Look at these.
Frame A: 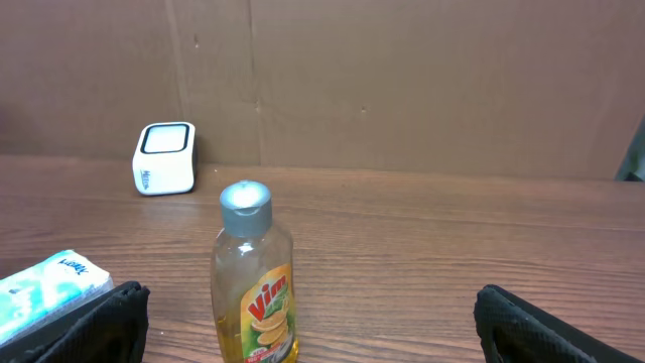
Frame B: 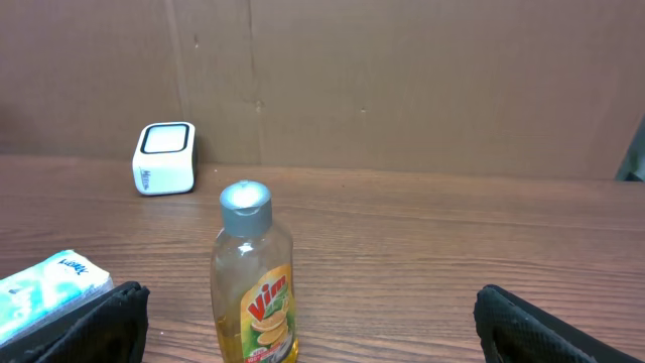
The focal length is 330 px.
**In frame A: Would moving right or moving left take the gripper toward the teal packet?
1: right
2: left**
2

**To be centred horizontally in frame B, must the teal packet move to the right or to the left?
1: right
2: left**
1

